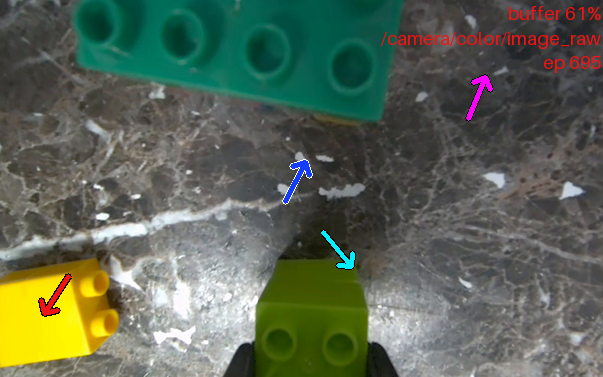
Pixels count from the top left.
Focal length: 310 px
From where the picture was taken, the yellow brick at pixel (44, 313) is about 12.3 cm away.
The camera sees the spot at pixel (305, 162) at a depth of 12.3 cm.
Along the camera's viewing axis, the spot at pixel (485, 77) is 11.3 cm out.
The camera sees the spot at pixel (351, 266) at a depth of 12.1 cm.
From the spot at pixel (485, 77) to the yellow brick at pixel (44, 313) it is 18.5 cm.
